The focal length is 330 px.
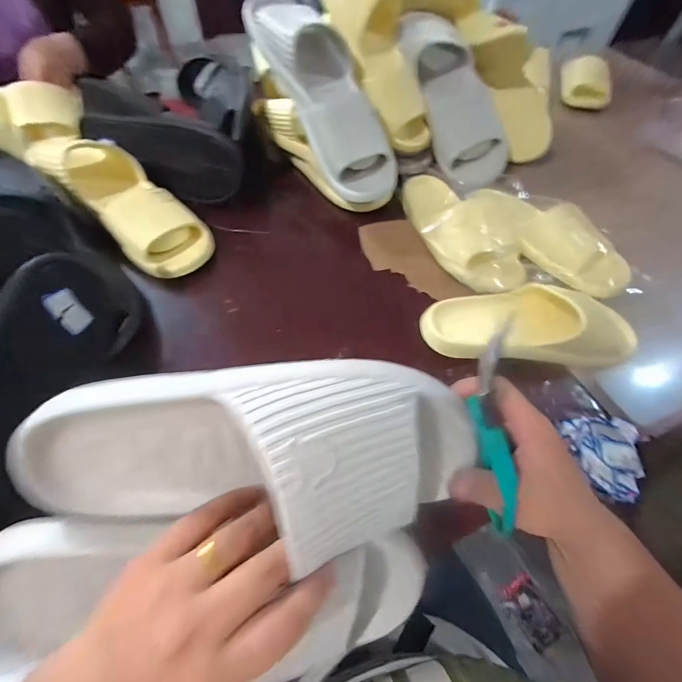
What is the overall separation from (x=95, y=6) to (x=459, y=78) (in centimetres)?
79.1

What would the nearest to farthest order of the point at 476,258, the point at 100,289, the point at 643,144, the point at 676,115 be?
1. the point at 100,289
2. the point at 476,258
3. the point at 676,115
4. the point at 643,144

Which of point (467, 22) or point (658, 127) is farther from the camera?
point (658, 127)

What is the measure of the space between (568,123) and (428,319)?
0.894 m

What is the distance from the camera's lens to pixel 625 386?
1.086 meters

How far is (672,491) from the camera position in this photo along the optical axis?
79.5cm

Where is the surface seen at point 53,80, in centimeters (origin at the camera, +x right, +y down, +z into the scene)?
(-51.7, -46.8, 58.7)

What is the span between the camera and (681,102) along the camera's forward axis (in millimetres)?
752

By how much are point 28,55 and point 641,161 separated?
135.4cm

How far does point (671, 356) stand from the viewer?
1.121 m

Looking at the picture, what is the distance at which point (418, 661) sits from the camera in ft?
0.743

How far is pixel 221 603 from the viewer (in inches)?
5.70

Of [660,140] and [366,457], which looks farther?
[660,140]

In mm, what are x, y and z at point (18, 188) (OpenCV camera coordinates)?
(-338, -160, 342)

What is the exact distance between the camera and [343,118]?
46.2cm

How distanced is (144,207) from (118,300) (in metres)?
0.155

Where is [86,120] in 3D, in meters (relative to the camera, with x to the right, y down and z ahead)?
(-0.384, -0.331, 0.492)

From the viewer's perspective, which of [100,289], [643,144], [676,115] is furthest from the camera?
[643,144]

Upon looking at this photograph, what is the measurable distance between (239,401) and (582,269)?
461mm

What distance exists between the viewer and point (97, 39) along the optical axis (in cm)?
73.6

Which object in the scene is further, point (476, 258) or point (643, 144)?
point (643, 144)

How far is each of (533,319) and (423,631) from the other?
0.363 metres

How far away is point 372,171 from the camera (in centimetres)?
49.5
